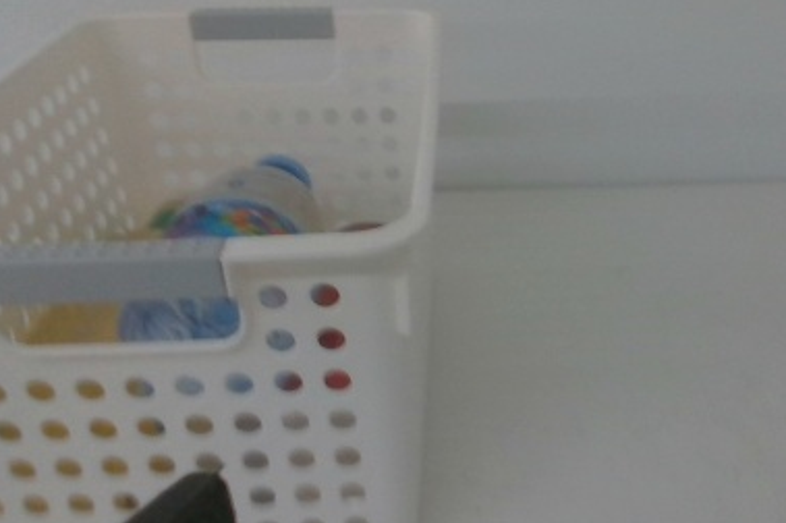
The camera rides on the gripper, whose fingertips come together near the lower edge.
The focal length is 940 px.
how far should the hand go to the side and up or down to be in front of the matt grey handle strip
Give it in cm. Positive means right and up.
(-12.0, 1.9)
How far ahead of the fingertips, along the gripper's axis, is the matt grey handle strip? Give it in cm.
39.6
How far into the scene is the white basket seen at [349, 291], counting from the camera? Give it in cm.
26.4
